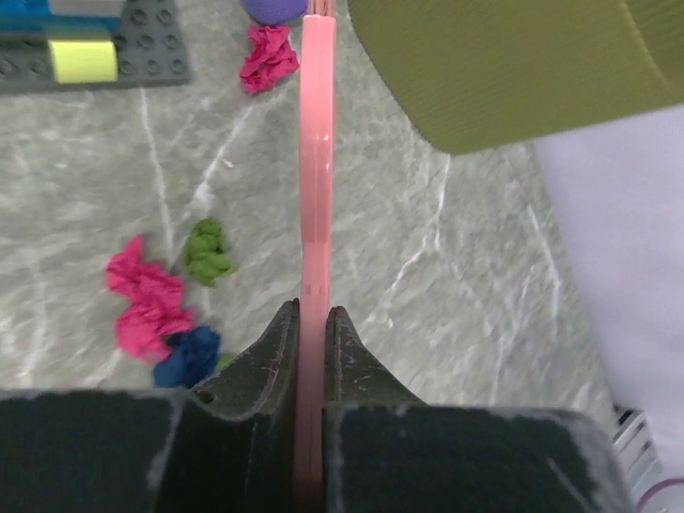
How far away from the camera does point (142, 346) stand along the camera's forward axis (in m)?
0.28

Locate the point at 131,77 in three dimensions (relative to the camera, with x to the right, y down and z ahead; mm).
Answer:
(-132, -113, 288)

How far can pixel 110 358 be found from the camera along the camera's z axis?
0.28 m

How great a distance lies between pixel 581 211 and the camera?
525 millimetres

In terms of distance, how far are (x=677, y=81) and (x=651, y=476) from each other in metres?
0.54

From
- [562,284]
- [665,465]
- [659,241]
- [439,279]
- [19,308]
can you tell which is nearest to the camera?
[19,308]

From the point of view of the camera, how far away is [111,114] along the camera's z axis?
0.29 meters

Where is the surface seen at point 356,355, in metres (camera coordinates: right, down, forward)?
(0.003, 0.021, 0.100)

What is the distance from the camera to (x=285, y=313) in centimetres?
12.9

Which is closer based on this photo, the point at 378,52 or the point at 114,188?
the point at 114,188

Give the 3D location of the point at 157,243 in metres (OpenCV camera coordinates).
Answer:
(-0.122, -0.009, 0.303)

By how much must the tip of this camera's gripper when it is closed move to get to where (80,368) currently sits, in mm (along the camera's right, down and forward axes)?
(-151, 49, 127)

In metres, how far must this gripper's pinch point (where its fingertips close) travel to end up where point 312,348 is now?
0.03

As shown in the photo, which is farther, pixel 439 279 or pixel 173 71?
pixel 439 279

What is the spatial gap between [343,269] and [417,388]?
0.13m

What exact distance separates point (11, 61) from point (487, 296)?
1.366 ft

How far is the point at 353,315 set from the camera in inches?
14.87

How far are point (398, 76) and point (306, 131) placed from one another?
0.943 feet

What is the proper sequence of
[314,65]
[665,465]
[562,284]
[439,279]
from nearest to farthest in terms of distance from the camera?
[314,65] → [439,279] → [562,284] → [665,465]

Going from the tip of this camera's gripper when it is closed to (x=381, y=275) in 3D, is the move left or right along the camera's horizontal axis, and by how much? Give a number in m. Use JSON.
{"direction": "right", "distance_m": 0.041}

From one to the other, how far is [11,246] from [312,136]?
225mm

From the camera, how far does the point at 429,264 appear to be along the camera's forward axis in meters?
0.42

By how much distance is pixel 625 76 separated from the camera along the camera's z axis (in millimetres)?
273

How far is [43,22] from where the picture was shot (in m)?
0.23

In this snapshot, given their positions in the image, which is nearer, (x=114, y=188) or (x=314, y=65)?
(x=314, y=65)

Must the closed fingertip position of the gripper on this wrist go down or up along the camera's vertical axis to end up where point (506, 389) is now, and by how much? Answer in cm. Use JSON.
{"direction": "down", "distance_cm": 11.6}

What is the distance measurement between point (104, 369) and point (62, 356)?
2.5cm
